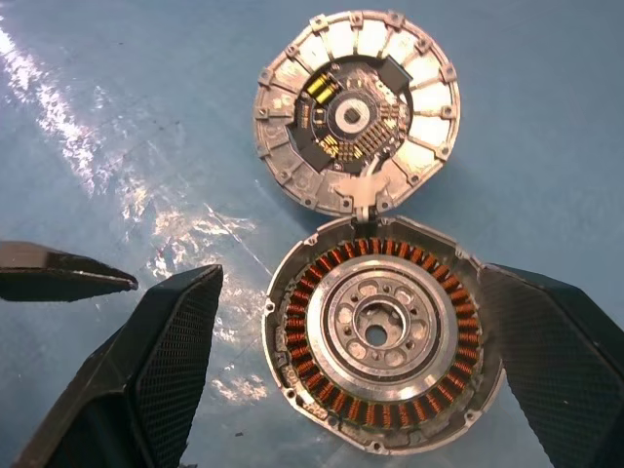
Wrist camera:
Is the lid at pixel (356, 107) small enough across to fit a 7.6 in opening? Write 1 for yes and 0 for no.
1
